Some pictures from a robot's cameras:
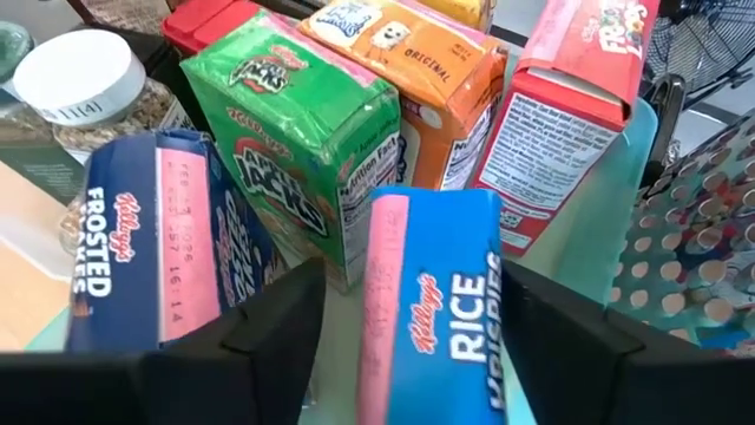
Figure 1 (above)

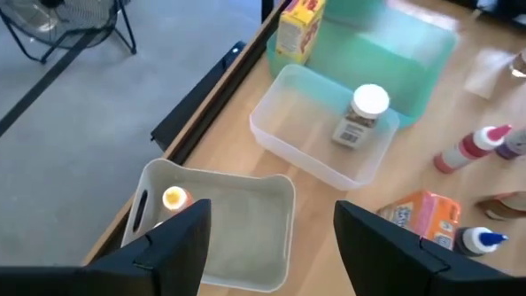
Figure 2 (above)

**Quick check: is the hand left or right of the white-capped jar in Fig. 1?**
right

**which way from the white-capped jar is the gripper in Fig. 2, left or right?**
left

